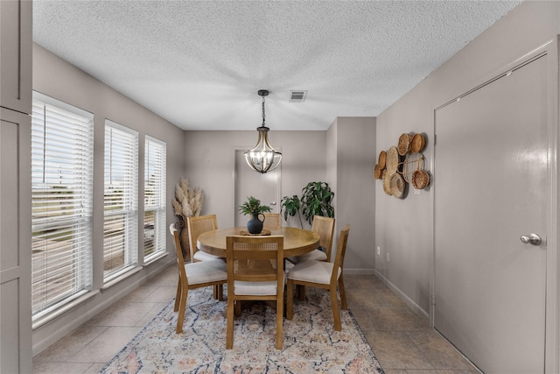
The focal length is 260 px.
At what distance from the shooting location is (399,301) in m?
2.97

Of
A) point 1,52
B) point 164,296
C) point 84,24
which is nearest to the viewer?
point 1,52

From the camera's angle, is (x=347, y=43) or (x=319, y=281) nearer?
(x=347, y=43)

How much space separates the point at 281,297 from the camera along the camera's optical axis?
2.12 m

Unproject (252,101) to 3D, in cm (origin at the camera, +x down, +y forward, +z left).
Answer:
(-110, 329, 35)

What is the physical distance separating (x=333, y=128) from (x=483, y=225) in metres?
2.80

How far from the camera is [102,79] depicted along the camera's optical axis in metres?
2.63

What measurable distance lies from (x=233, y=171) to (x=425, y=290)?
3595 mm

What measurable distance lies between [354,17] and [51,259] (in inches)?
119

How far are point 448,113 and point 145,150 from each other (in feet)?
12.1

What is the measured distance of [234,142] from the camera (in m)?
4.93

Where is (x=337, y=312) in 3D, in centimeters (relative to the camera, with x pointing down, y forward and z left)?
(114, 233, -52)

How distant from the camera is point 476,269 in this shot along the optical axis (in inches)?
74.3

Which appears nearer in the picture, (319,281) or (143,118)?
(319,281)

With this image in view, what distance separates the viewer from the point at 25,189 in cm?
108

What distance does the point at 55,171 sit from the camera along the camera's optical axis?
220 centimetres

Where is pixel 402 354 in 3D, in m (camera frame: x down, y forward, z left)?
(1.33, 2.03, -0.98)

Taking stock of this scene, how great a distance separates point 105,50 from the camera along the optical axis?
210 centimetres

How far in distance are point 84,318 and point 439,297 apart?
132 inches

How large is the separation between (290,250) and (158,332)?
4.60 ft

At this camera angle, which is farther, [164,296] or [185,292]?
[164,296]

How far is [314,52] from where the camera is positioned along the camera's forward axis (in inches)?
83.5

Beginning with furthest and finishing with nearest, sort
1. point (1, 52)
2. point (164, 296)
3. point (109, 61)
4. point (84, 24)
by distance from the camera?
point (164, 296), point (109, 61), point (84, 24), point (1, 52)
